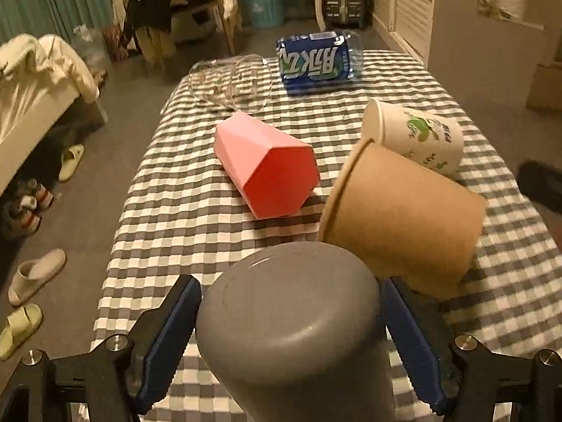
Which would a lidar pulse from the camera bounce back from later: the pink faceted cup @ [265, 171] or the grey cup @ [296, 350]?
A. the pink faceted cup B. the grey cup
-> A.
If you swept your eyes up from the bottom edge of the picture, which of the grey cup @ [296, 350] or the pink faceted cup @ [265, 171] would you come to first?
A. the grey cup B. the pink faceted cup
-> A.
